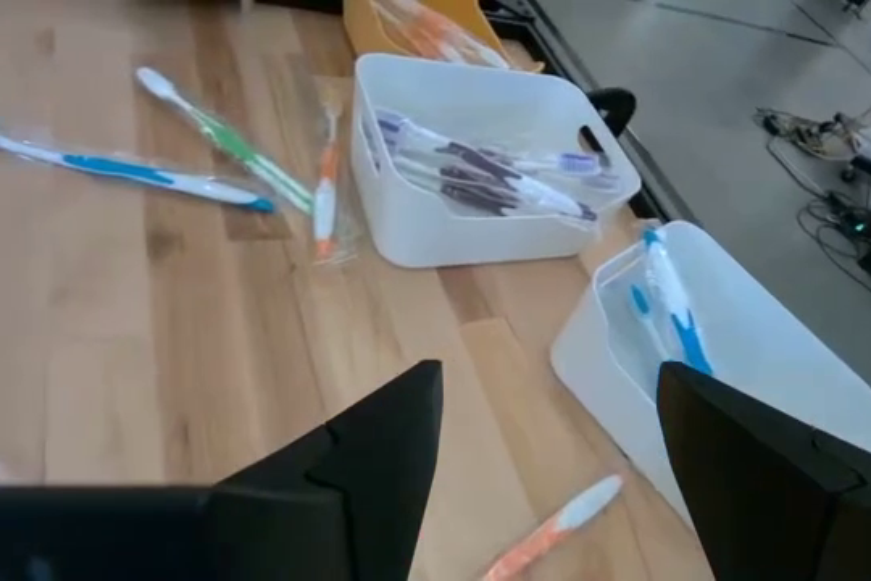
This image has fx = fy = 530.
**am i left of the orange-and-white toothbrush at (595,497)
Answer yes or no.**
Yes.

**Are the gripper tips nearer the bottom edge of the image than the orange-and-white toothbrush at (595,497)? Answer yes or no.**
No.

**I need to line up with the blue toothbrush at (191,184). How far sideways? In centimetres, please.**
From here, 21.3 cm left.

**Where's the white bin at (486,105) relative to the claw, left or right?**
From what I can see, left.

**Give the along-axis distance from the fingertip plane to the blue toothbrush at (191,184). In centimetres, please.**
Close to 24.7 cm.

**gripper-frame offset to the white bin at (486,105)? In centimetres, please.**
The gripper should go 2.4 cm left, 4.8 cm up and 35.9 cm forward.

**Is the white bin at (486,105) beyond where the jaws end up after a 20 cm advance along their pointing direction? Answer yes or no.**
Yes.

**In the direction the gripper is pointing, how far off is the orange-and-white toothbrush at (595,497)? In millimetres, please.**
The orange-and-white toothbrush at (595,497) is 157 mm ahead.

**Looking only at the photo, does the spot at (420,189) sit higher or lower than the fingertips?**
In the photo, the spot at (420,189) appears higher than the fingertips.

